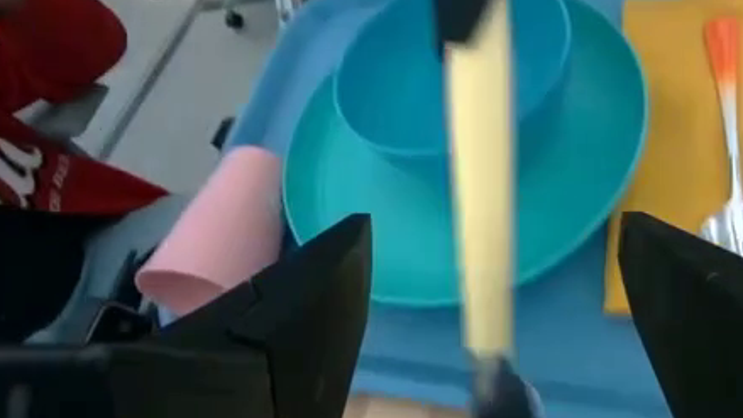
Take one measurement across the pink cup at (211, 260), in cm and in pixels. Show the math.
Physical size: about 11.8 cm
Opposite edges: (173, 312), (280, 168)
Size in pixels = sqrt((280 - 173)^2 + (312 - 168)^2) = 179 px
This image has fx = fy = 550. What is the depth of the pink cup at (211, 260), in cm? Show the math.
Depth = focal length * physical size / size in pixels = 550 * 11.8 / 179 = 36.3 cm
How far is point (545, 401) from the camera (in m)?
0.263
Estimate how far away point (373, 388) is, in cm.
29.8
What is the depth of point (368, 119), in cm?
36.3
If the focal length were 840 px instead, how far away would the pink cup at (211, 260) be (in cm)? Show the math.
Depth = focal length * physical size / size in pixels = 840 * 11.8 / 179 = 55.4 cm
